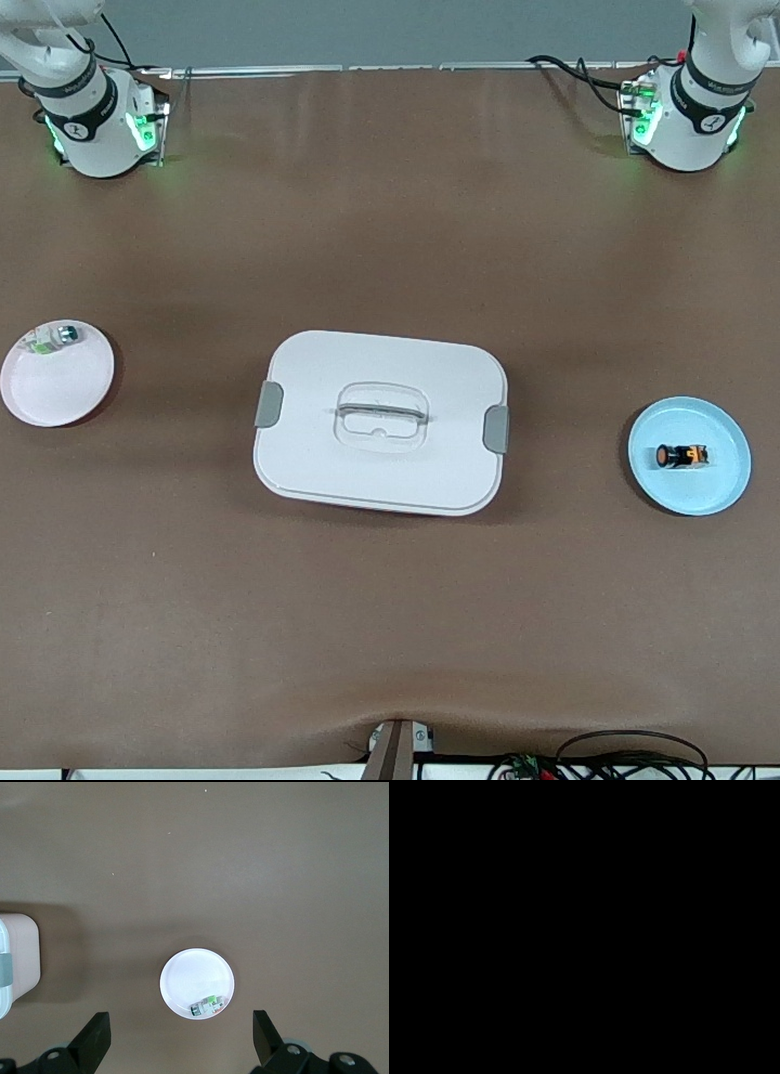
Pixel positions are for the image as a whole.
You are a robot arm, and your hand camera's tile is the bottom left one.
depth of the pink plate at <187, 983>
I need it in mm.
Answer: It's roughly 617 mm from the lens.
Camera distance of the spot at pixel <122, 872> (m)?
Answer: 0.591 m, roughly.
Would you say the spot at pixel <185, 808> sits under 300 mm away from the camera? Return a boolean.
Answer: false
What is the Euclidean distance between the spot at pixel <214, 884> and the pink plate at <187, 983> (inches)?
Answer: Just about 10.1 in.
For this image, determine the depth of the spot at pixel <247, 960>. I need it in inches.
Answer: It's about 23.9 in away.
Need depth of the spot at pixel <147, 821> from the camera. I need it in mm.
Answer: 573 mm or so.
